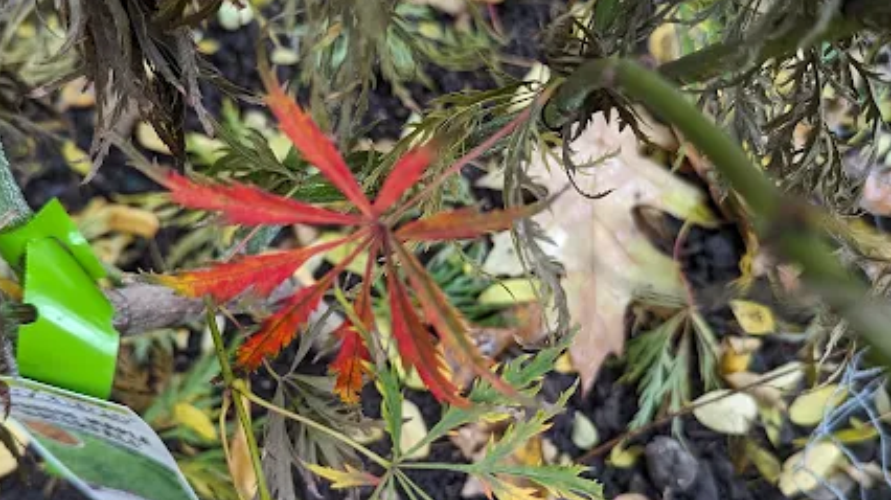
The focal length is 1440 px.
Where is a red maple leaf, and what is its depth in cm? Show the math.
Location: (356, 237)
Edge pixels: (172, 174), (507, 388)
Apparent size = sqrt((507 - 172)**2 + (388 - 174)**2) = 398 px
Actual size ~ 10.7 cm
Distance = focal length * actual size / apparent size = 1440 * 10.7 / 398 = 38.7 cm
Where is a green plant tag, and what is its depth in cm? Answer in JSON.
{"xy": [105, 455], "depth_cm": 53.6}
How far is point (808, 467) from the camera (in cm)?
70.9
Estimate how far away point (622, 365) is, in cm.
72.9
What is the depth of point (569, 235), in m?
0.72
